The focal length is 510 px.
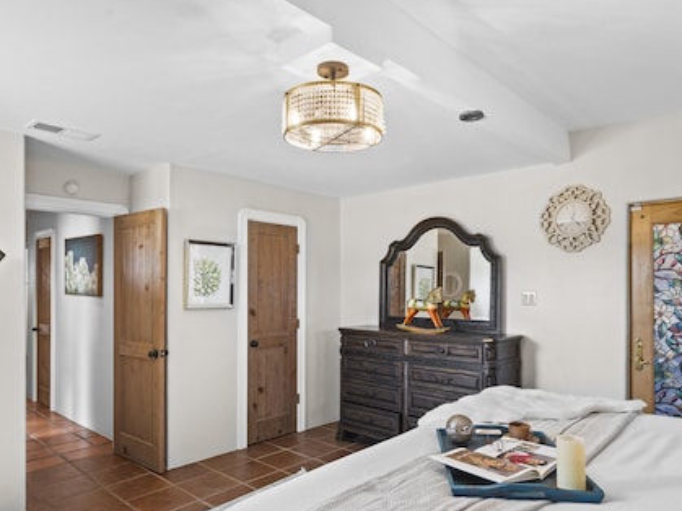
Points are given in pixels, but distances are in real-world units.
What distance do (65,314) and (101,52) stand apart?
12.9 ft

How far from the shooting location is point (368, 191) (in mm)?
4984

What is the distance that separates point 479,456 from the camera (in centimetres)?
163

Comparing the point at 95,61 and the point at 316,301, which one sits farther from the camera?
the point at 316,301

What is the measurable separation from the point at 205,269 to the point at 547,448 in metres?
3.05

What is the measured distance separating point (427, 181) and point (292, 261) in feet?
4.77

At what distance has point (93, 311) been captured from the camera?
4.86m

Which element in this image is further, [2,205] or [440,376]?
[440,376]

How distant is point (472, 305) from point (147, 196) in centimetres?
279

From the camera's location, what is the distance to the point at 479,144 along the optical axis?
11.1 ft

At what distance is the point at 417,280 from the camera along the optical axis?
180 inches

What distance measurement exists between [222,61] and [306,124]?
2.00 feet

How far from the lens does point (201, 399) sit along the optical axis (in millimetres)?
4051

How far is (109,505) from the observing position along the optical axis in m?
3.19

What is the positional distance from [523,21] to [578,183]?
186 centimetres

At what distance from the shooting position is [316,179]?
4.50 meters

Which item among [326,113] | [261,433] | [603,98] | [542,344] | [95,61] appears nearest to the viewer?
[326,113]

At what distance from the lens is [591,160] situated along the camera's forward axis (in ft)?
11.6

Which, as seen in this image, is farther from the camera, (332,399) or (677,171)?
(332,399)

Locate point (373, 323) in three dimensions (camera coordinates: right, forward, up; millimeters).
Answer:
(323, 4960, -670)

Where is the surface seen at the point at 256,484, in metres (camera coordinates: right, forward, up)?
(-0.60, 3.54, -1.63)

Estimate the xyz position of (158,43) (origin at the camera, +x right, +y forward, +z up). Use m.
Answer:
(-0.73, 2.11, 0.84)

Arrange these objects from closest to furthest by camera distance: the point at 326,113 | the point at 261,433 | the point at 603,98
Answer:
1. the point at 326,113
2. the point at 603,98
3. the point at 261,433
